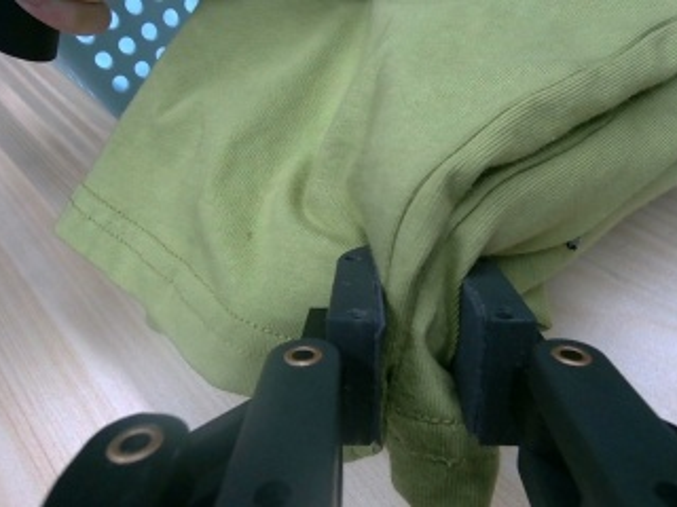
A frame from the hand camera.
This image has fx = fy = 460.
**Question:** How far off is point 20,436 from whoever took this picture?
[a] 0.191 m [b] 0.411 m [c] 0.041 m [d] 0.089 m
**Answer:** a

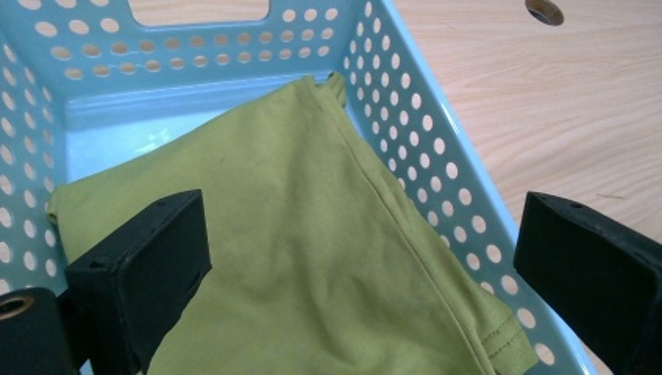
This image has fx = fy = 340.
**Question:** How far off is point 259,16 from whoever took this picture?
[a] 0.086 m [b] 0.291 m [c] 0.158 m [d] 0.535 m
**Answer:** b

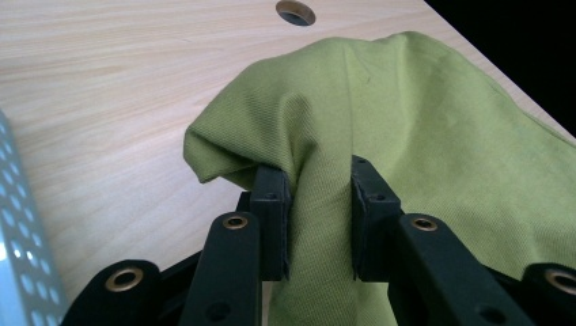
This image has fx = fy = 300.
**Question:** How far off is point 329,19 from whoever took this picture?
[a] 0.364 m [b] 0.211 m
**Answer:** a

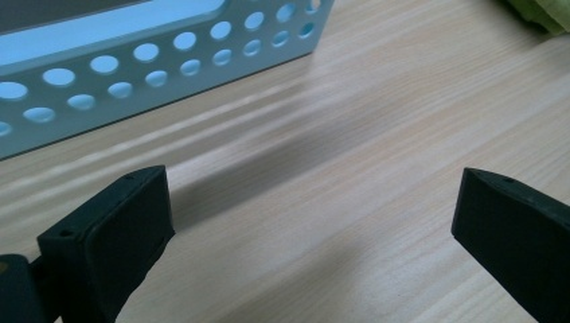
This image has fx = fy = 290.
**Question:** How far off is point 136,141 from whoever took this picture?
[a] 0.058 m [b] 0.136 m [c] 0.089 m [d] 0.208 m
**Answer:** b

